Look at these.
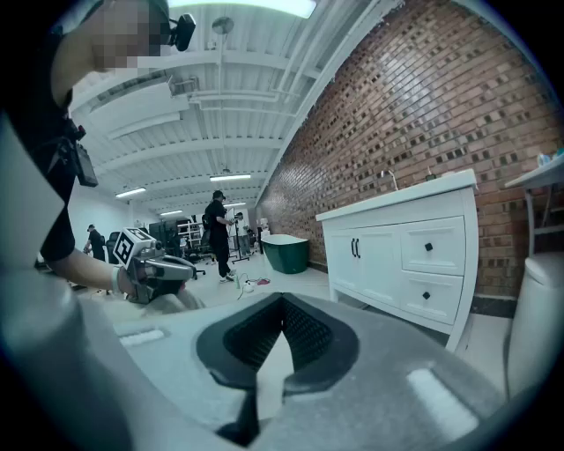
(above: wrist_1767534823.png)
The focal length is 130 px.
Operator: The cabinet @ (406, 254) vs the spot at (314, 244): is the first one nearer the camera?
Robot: yes
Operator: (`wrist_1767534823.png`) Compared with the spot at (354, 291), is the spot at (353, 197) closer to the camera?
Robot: no
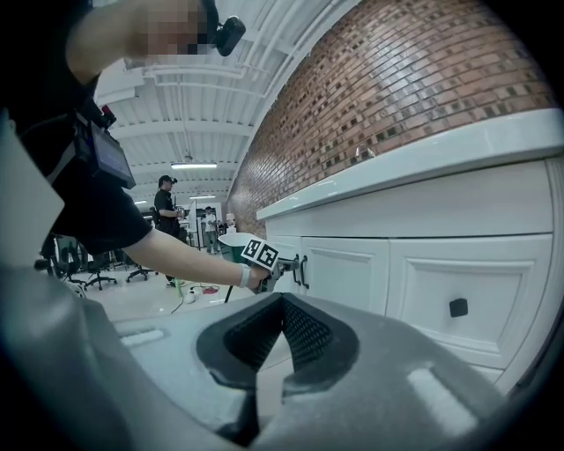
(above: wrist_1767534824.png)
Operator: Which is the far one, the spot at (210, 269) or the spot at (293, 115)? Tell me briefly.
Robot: The spot at (293, 115) is the more distant one.
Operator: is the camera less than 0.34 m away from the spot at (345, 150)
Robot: no
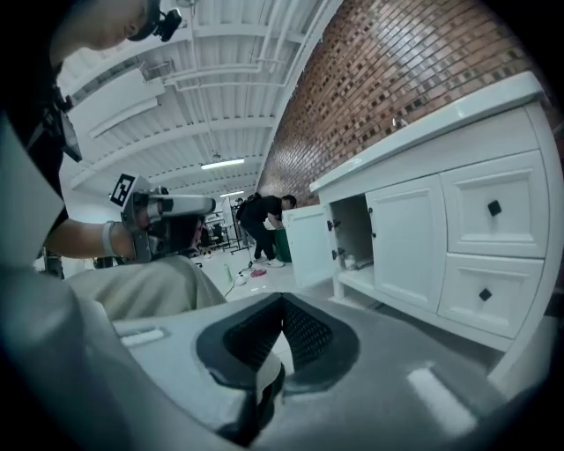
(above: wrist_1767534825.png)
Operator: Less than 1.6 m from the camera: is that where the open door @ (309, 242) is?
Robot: yes
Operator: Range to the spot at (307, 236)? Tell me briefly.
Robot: The camera is 0.73 m from the spot at (307, 236).
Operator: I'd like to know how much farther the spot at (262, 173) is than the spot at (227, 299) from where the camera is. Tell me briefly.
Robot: 3.24 m more distance.
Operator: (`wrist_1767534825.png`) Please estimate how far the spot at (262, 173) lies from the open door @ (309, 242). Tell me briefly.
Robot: About 4.21 m.
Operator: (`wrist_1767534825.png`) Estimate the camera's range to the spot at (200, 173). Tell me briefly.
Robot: Approximately 4.10 m.
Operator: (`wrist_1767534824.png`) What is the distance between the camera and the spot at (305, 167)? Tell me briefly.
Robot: Somewhere near 1.11 m.
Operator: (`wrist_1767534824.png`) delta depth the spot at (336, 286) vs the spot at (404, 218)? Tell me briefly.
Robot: The spot at (336, 286) is farther by 0.16 m.
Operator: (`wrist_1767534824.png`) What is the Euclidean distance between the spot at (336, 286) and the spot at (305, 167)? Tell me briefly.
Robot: It comes to 1.03 m.
